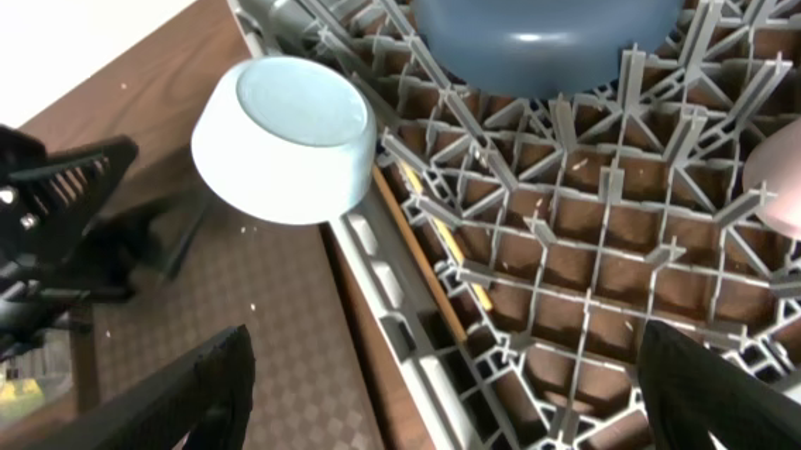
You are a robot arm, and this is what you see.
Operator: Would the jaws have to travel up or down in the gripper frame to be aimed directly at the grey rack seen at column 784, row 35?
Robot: Up
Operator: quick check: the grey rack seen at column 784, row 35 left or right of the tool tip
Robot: Right
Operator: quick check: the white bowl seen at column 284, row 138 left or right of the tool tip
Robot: Left
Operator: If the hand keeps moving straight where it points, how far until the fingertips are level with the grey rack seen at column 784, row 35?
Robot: 26.8 cm
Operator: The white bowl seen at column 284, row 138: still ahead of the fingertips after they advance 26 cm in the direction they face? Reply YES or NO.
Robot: NO
